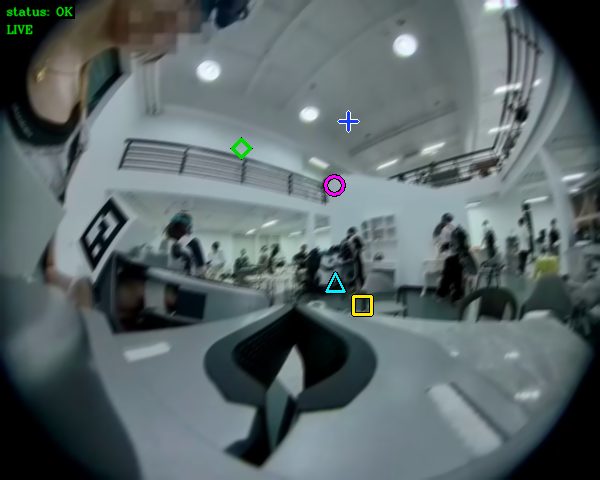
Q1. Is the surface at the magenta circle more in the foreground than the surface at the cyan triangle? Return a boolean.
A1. false

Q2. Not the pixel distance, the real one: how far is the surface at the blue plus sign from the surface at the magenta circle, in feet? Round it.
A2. 9 ft

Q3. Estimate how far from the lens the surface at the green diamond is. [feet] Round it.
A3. 12 ft

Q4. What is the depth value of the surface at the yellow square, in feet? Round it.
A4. 5 ft

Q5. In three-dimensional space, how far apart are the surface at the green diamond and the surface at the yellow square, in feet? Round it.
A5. 15 ft

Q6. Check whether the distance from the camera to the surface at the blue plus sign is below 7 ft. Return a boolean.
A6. false

